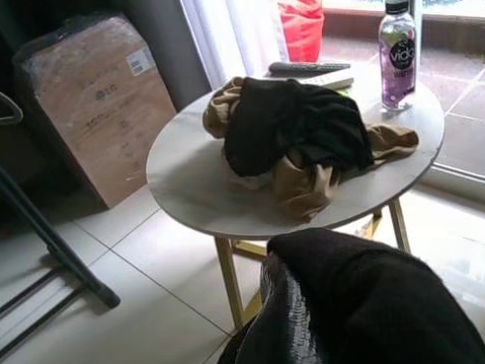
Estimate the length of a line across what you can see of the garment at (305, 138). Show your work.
Actual size: about 18.7 cm
Edges: (276, 199), (329, 90)
Size in the image = sqrt((329 - 276)^2 + (199 - 90)^2) = 121 px
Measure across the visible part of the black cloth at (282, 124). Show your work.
Actual size: about 20.4 cm
Edges: (227, 128), (361, 120)
Size in the image = sqrt((361 - 227)^2 + (128 - 120)^2) = 134 px
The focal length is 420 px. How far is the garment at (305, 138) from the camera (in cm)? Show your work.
Distance from the camera = focal length * actual size / size in the image = 420 * 18.7 / 121 = 64.9 cm
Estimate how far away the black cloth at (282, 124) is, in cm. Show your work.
Distance from the camera = focal length * actual size / size in the image = 420 * 20.4 / 134 = 63.9 cm
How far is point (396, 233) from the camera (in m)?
0.840
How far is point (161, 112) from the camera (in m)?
1.433
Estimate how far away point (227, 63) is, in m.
1.371
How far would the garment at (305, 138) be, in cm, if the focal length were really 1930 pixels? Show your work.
Distance from the camera = focal length * actual size / size in the image = 1930 * 18.7 / 121 = 298.3 cm
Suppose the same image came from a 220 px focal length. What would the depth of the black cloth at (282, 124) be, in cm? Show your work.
Distance from the camera = focal length * actual size / size in the image = 220 * 20.4 / 134 = 33.5 cm
